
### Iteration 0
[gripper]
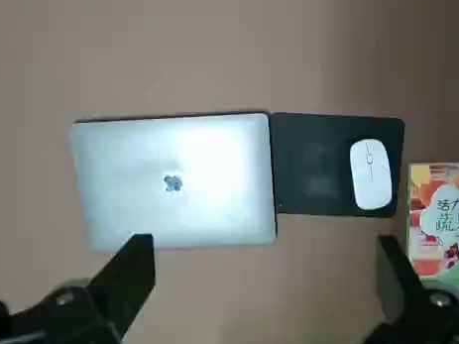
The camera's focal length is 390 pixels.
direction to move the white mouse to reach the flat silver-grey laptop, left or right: left

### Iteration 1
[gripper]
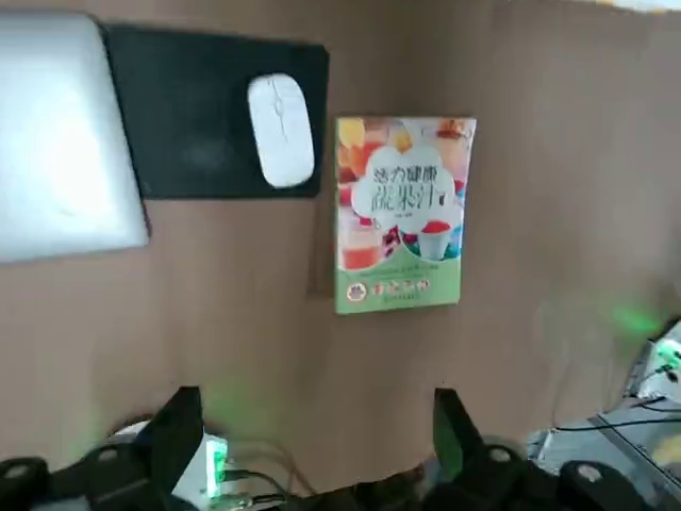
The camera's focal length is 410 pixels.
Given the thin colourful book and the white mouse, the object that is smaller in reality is the white mouse.
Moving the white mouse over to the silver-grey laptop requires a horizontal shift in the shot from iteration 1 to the left.

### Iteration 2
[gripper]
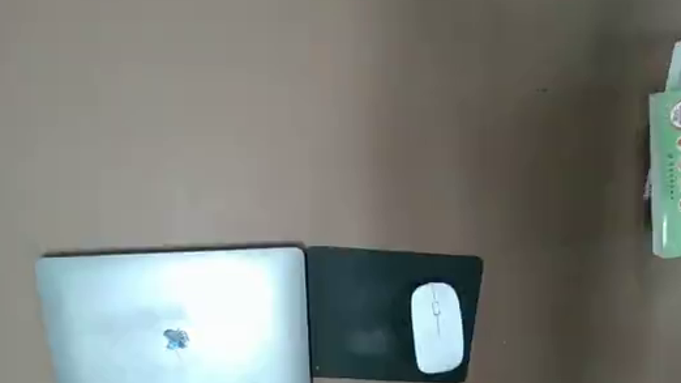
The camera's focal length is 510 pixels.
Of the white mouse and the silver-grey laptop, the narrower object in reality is the white mouse.
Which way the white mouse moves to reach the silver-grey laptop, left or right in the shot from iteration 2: left.
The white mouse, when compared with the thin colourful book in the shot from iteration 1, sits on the left.
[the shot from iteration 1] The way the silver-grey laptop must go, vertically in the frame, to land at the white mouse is up.
